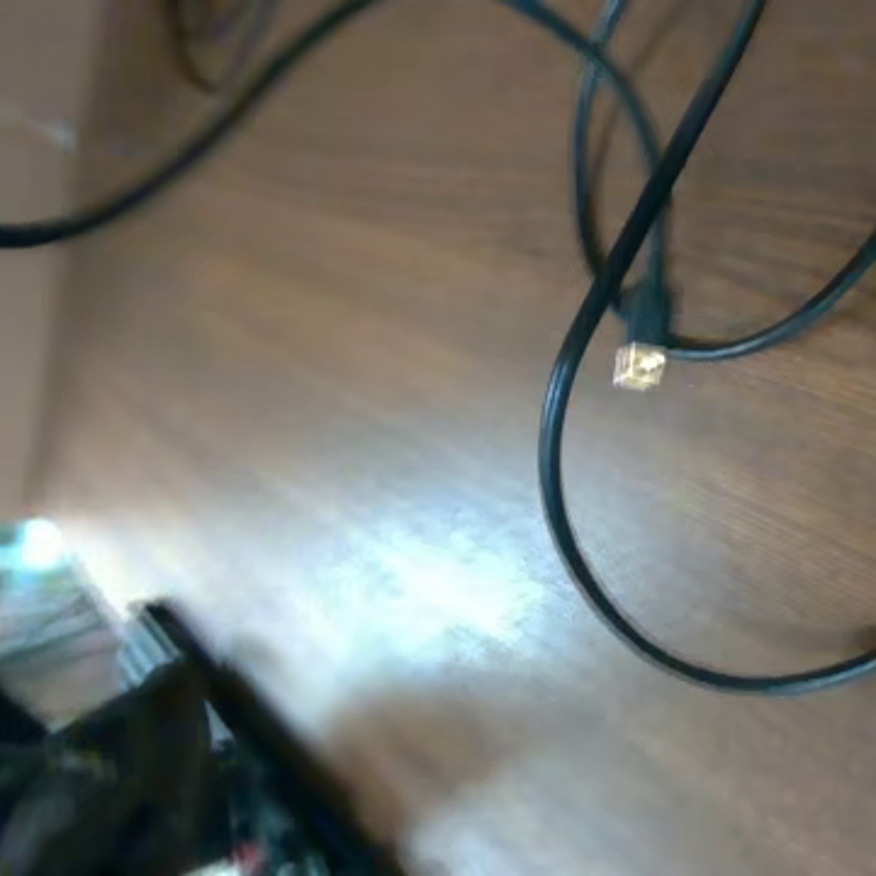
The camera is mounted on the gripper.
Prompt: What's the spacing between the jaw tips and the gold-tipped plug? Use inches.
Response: 9.3 inches

